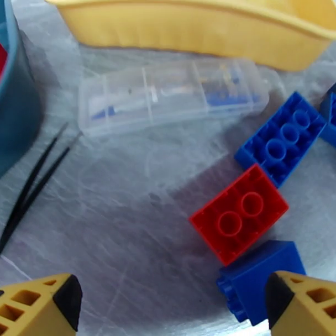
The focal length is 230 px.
How far must the fingertips go to be at the blue brick at (x=261, y=276) (m)? A rough figure will do. -> 0.04 m
